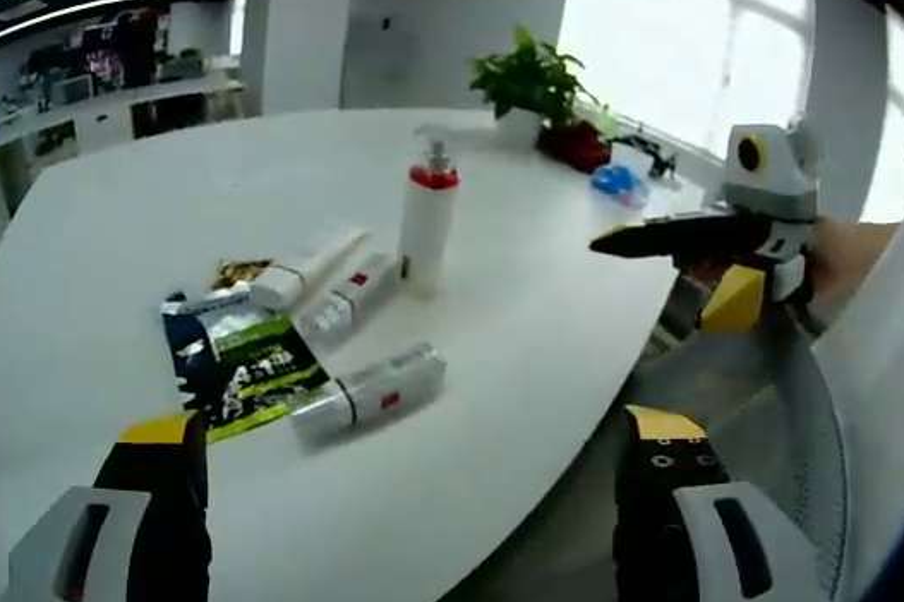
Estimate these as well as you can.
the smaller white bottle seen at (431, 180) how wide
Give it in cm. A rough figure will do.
It measures about 4 centimetres.
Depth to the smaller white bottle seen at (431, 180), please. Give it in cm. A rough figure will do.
That's 31 centimetres.
